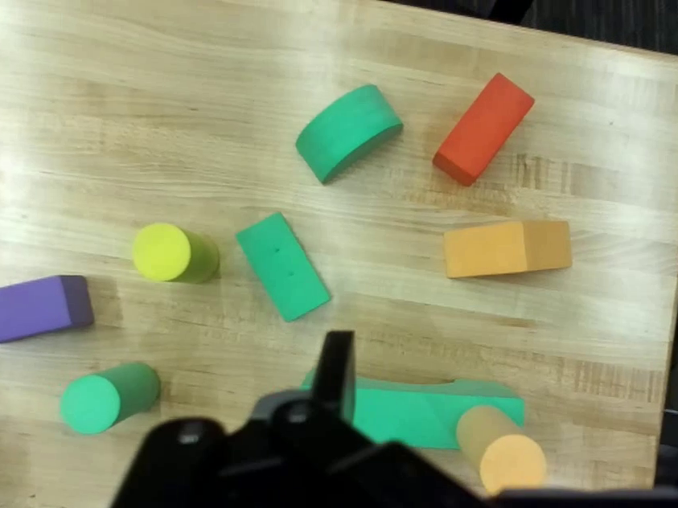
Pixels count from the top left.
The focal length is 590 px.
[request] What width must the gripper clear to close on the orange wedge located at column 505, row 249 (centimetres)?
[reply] Roughly 4 centimetres.
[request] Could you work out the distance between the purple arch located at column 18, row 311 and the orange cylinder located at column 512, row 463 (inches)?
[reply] Roughly 14 inches.
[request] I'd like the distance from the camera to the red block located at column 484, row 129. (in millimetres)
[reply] Roughly 432 millimetres.
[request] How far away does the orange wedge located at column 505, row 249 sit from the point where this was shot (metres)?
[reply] Roughly 0.43 metres.
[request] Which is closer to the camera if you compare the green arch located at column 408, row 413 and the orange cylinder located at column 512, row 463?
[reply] The orange cylinder.
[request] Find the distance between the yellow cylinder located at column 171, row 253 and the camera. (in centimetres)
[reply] Roughly 38 centimetres.
